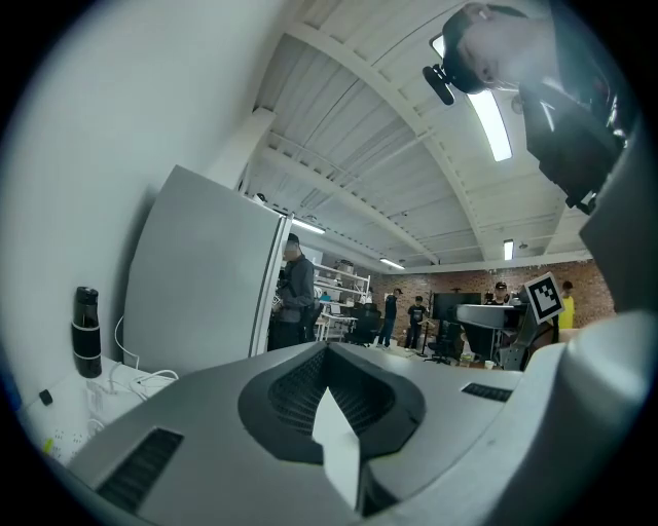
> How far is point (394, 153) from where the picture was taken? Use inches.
Roughly 54.0 inches.
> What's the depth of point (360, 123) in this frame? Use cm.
Roughly 134.0 centimetres.
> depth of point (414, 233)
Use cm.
337.0 centimetres.
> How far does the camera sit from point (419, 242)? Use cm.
Roughly 372.4 centimetres.
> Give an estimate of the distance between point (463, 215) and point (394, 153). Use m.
1.992 metres or so.
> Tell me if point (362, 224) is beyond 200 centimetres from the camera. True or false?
true
